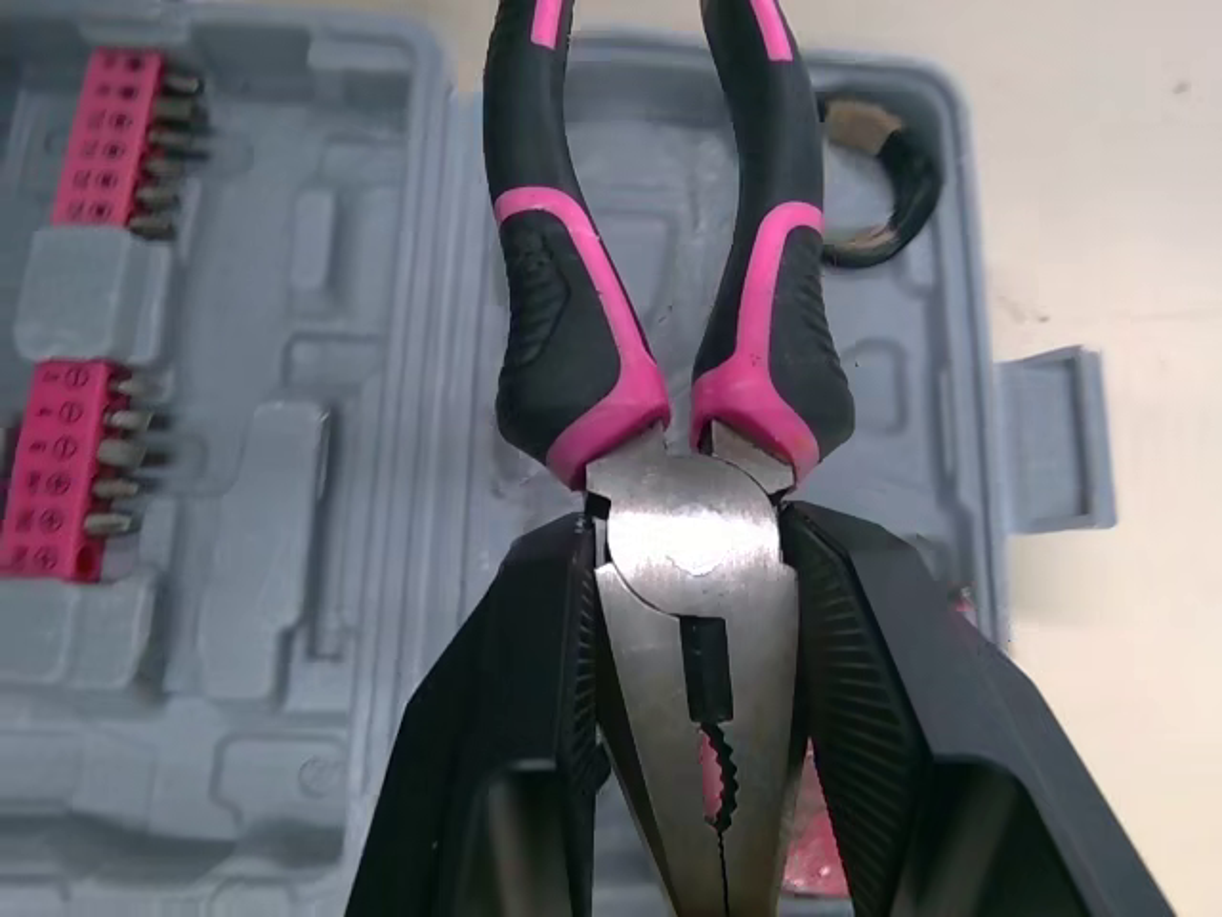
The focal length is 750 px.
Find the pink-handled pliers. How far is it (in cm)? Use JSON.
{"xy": [697, 591], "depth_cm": 8.4}
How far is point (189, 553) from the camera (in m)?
0.160
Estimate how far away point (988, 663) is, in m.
0.062
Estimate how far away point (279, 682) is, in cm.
15.3
